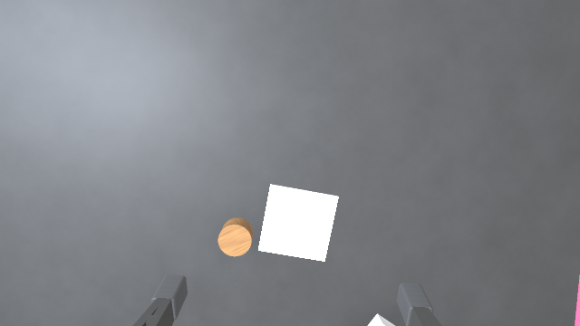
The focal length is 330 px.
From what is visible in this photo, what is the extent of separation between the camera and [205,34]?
1.285ft

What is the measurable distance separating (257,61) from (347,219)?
23.0 cm

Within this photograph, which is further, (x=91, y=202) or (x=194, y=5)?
(x=91, y=202)

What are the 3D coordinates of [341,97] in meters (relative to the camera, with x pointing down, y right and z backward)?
(-0.081, 0.063, -0.408)

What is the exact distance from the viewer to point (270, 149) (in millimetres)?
413

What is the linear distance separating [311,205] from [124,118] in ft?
0.833

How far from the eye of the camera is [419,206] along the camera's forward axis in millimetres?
430

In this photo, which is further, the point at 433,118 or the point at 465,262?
the point at 465,262

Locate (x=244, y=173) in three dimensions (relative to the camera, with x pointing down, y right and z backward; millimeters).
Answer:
(13, -58, -415)

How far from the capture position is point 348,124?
0.412 m

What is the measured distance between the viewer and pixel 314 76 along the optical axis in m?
0.403

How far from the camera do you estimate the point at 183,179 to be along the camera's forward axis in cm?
41.3

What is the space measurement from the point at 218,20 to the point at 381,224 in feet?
1.067

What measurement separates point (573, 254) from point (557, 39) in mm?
285

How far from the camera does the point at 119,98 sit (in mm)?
397

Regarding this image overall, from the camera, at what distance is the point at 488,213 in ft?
1.428
